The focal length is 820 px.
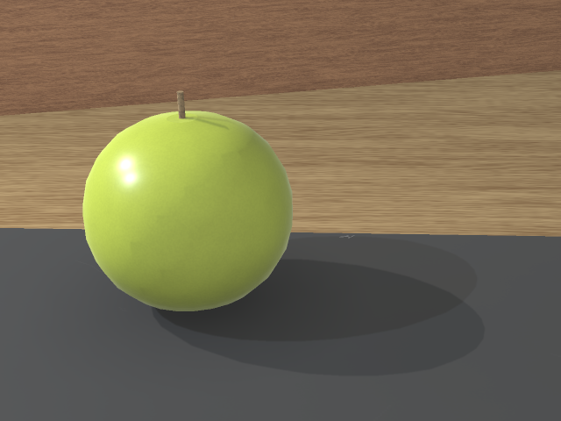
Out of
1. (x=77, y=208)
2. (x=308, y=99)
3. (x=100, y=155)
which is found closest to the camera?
(x=100, y=155)

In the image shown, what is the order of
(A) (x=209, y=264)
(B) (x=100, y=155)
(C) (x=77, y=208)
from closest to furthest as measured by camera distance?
(A) (x=209, y=264)
(B) (x=100, y=155)
(C) (x=77, y=208)

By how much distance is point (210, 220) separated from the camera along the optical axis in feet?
0.94

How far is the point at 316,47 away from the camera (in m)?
3.59

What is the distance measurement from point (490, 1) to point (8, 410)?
3.68 meters

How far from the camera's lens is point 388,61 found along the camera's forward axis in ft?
12.08

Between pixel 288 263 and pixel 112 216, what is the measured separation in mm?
98

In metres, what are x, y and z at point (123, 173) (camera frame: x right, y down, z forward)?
(-0.056, -0.013, 0.293)

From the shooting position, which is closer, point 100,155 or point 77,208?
point 100,155

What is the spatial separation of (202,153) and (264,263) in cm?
4.8

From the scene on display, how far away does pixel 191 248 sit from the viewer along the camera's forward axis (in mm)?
288

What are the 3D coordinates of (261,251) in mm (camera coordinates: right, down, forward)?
(-7, 15, 301)

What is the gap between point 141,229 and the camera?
288 millimetres

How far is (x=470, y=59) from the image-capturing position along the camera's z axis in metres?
3.76

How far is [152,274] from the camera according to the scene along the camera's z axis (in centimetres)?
29.4

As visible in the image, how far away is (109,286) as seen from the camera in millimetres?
349

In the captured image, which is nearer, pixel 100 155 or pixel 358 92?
pixel 100 155

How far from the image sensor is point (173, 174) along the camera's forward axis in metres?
0.29

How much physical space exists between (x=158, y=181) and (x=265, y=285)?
81 millimetres

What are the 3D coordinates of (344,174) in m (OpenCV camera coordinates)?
(0.208, -0.116, 2.699)

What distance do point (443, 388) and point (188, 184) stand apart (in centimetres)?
11.1

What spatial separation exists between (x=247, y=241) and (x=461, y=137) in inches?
110.94

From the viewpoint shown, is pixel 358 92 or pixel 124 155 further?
pixel 358 92
